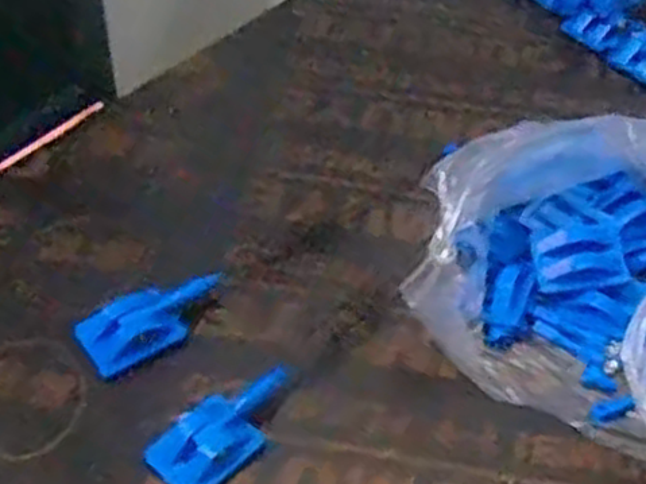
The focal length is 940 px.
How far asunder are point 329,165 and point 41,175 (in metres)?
0.160

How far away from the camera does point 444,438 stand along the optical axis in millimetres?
429

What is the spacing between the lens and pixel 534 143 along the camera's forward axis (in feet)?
1.473

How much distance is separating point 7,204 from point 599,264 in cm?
30.9

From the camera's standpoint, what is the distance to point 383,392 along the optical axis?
43.8 cm

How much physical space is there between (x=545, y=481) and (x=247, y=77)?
30.8 centimetres

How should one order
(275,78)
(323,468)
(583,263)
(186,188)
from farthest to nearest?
(275,78) → (186,188) → (583,263) → (323,468)

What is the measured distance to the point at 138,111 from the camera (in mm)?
551

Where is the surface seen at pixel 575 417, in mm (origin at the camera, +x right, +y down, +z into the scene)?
(117, 82, 439)

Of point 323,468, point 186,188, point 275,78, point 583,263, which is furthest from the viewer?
point 275,78

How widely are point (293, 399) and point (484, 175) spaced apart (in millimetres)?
136

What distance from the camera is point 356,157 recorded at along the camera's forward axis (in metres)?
0.554

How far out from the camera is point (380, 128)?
1.875 ft

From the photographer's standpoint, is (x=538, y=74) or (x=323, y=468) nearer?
(x=323, y=468)

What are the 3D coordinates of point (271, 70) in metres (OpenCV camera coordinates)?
(-0.033, -0.109, 0.598)

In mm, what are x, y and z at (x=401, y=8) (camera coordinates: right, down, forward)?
(55, -163, 661)

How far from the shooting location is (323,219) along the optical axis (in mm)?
513

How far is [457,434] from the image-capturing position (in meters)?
0.430

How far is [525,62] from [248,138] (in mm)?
201

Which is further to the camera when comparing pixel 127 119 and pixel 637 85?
pixel 637 85

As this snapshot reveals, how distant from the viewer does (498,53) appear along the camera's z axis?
2.074 feet

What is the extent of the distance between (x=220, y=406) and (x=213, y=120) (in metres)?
0.196

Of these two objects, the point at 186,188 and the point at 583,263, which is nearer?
the point at 583,263
